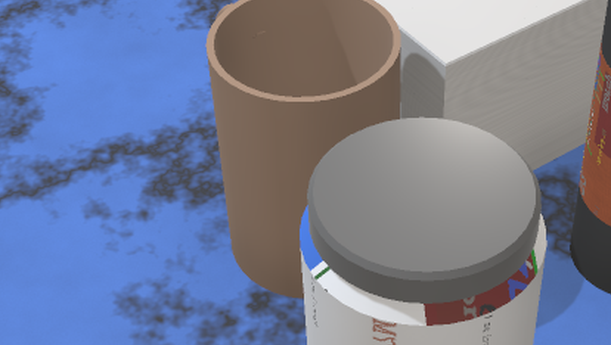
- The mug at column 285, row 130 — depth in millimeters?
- 486 millimeters
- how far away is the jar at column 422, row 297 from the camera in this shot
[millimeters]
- 396 millimeters
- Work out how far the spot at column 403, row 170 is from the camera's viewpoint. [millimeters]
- 426 millimeters
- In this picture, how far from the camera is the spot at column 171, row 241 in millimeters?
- 582 millimeters
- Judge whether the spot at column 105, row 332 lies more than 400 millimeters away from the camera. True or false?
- true
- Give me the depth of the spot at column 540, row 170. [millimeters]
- 607 millimeters
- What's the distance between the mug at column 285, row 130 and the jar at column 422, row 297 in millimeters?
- 115 millimeters
